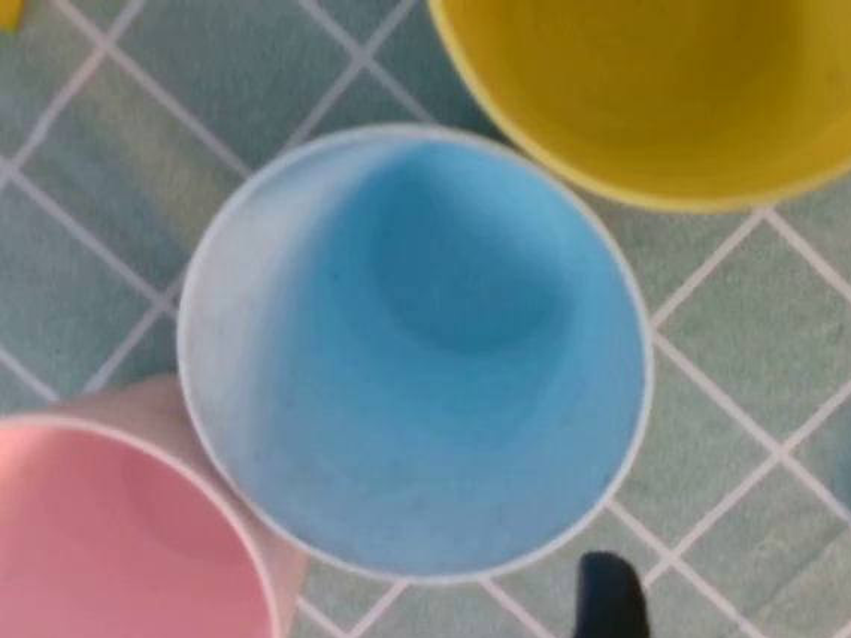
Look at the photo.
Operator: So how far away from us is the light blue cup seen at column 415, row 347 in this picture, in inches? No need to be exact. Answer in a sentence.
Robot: The z-distance from the camera to the light blue cup seen at column 415, row 347 is 9in.
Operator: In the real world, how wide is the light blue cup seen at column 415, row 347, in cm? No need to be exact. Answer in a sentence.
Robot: To grasp the light blue cup seen at column 415, row 347, the gripper must open about 8cm.
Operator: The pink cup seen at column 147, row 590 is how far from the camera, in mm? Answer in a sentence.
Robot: In camera coordinates, the pink cup seen at column 147, row 590 has a depth of 236mm.
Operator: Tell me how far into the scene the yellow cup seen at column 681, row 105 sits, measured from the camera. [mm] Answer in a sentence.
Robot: The z-distance from the camera to the yellow cup seen at column 681, row 105 is 213mm.
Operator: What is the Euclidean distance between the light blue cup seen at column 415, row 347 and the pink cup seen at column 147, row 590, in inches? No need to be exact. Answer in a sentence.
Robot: The distance of the light blue cup seen at column 415, row 347 from the pink cup seen at column 147, row 590 is about 4in.
